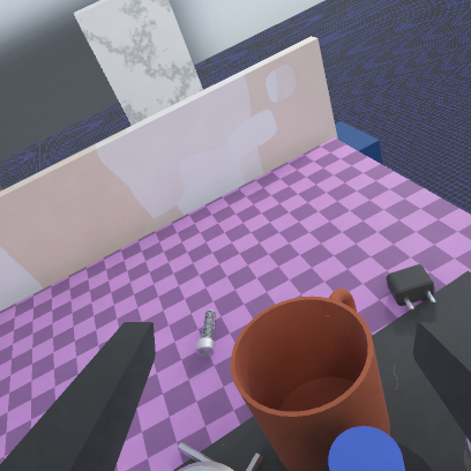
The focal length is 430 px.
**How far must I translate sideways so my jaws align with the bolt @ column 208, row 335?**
Left by 0.047 metres

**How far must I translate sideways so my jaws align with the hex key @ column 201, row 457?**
Left by 0.045 metres

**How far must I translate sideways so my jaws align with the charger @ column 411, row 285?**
Right by 0.138 metres

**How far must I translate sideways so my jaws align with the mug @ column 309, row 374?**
Right by 0.045 metres

